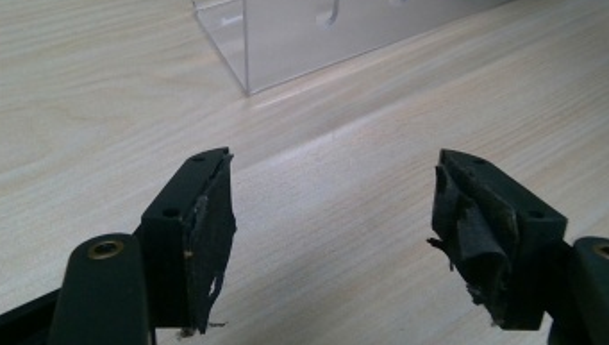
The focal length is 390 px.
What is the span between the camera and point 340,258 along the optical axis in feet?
0.485

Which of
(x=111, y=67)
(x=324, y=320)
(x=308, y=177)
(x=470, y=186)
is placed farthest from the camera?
(x=111, y=67)

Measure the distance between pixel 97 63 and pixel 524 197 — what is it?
0.189m

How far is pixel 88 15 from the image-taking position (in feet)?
0.656

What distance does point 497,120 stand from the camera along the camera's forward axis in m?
0.189

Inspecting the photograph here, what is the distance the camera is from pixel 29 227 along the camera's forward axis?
0.466 feet

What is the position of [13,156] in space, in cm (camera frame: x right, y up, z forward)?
(-11.9, 0.7, 15.6)

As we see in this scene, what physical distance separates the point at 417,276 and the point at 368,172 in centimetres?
4.6

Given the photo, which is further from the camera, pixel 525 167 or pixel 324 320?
pixel 525 167

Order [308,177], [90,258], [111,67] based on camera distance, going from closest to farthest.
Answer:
[90,258] → [308,177] → [111,67]

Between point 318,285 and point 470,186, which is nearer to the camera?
point 470,186

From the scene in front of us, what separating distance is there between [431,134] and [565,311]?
0.400ft

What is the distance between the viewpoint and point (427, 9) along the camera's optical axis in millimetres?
198

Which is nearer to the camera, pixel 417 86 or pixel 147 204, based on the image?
pixel 147 204

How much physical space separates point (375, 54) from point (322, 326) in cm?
13.8

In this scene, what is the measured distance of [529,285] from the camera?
73 mm

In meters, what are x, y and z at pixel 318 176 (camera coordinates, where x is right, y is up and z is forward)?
(0.006, -0.001, 0.165)

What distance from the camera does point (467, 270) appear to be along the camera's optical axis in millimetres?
87

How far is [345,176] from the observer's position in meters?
0.166

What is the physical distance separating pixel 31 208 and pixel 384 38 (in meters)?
0.176

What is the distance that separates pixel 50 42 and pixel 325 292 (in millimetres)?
178

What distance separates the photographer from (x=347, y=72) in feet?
0.641

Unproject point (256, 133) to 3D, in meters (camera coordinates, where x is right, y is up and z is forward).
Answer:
(-0.022, 0.018, 0.173)
